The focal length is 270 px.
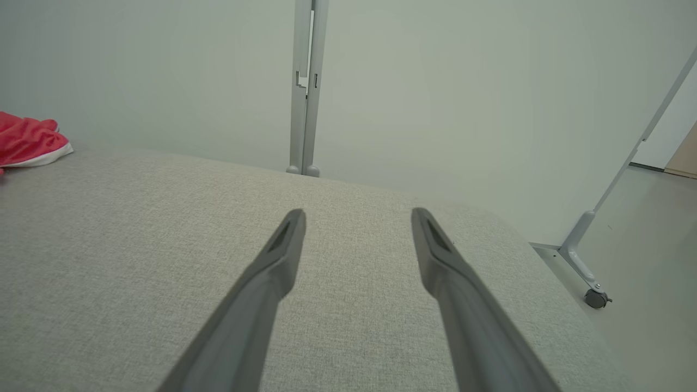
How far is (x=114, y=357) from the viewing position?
17.4cm

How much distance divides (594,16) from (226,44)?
0.844 meters

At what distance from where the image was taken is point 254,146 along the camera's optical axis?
743mm

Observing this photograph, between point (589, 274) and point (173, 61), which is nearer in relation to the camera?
point (173, 61)

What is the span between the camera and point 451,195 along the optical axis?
80.8cm

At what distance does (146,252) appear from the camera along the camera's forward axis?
0.248 meters

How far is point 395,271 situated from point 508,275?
0.142 m

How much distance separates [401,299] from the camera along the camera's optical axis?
0.823 ft

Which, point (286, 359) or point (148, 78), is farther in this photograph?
point (148, 78)

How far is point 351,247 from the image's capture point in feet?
0.988

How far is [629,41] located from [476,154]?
0.418 meters

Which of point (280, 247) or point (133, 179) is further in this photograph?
point (133, 179)

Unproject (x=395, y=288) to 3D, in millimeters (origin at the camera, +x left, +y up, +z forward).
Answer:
(-46, -92, 261)

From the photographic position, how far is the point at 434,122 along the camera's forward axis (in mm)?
706

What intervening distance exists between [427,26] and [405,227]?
502 millimetres

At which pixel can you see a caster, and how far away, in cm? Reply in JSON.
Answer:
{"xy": [596, 297], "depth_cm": 78.8}

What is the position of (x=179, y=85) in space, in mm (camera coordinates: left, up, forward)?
(432, 278, 673)

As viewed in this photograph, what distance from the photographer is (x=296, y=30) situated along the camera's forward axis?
2.002 feet
